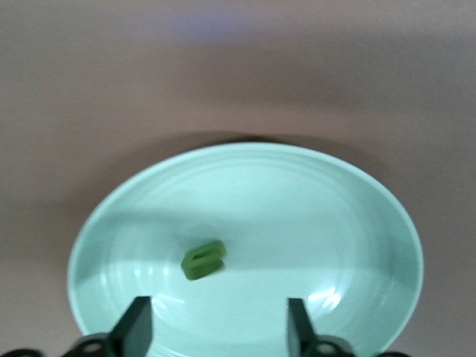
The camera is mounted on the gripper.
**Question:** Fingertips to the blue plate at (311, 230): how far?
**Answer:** 7.1cm

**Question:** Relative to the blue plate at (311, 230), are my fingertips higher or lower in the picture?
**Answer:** lower

